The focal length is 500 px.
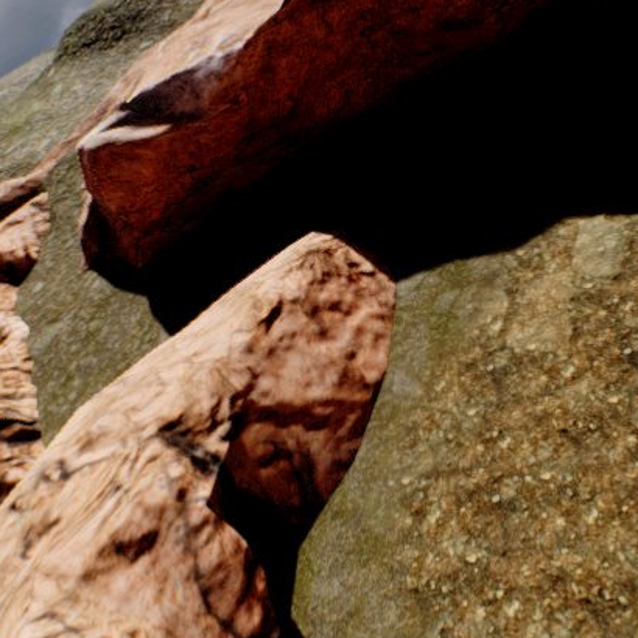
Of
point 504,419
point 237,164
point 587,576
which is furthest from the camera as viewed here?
point 237,164

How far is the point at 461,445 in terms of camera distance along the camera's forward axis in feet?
37.3

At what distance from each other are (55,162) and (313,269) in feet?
95.1

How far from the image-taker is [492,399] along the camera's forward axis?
1153cm

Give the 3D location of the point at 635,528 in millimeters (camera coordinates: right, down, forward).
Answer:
(5685, 3713, 8766)

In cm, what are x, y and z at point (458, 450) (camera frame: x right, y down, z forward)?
(319, 291, 1135)

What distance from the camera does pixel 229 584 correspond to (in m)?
10.6

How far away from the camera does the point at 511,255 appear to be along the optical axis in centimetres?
1333

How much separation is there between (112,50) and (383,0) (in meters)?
44.0

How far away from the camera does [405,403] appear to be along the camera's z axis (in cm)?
1275

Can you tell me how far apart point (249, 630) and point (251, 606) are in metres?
0.38

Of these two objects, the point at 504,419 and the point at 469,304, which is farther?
the point at 469,304

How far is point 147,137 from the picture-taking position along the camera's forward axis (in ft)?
61.5

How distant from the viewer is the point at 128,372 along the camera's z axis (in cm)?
1717

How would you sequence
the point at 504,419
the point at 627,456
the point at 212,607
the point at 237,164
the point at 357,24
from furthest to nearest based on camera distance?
1. the point at 237,164
2. the point at 357,24
3. the point at 504,419
4. the point at 212,607
5. the point at 627,456

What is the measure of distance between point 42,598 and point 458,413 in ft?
28.7

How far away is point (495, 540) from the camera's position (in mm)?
9918

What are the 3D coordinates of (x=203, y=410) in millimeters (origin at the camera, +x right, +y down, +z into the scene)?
(-2644, 2063, 12678)

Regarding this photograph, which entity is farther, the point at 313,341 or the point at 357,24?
the point at 357,24

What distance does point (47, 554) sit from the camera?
37.3ft

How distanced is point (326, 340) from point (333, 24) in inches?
449

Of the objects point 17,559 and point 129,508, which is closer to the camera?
point 129,508

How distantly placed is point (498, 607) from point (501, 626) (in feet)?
0.90
